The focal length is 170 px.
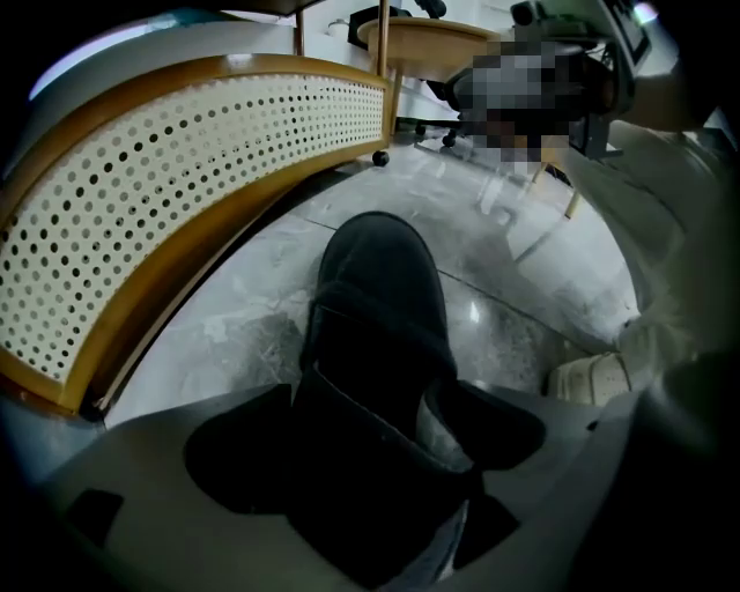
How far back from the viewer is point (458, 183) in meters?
0.348

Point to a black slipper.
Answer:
(376, 289)

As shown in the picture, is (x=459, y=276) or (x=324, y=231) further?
(x=324, y=231)

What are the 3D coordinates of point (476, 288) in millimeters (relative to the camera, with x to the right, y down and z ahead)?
(111, -8, 168)

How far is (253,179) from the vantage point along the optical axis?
0.138m

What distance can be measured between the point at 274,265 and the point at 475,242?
0.831 feet

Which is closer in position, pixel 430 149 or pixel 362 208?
pixel 362 208

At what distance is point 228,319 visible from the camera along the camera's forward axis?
130mm

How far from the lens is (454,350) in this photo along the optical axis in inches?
5.13

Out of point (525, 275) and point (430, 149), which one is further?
point (430, 149)

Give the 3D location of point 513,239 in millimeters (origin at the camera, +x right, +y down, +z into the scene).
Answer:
(232, -93, 232)

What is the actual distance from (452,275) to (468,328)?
0.061 metres

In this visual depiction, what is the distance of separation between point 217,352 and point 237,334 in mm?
23

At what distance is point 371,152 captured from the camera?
282mm

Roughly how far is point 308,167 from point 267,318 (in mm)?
195

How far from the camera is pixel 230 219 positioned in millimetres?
137

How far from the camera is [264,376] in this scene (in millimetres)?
109

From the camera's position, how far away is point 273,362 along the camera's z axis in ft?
0.378
